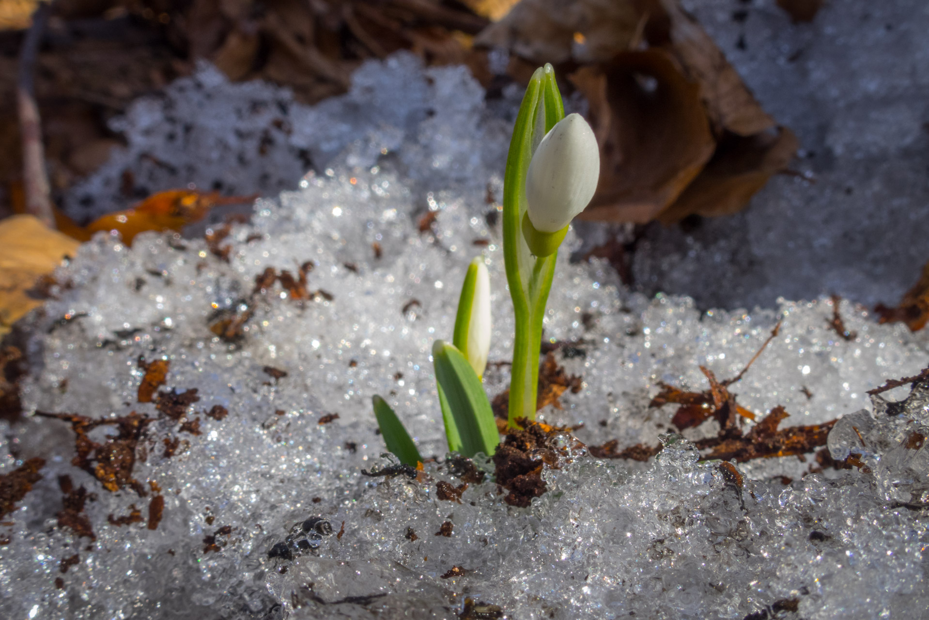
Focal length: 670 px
1. the depth at the small brown debris at pixel 766,440 (cm)? Digits only.
11.8
2. the depth at point 577,415 (cm)? Digits only.
14.0
3. the depth at point 260,450 (cm)? Digits only.
12.5
4. the depth at the snowdrop flower at pixel 559,182 (cm)? Digits only.
9.5
5. the depth at the green flower stem at pixel 515,245 (cm)? Digits only.
11.2
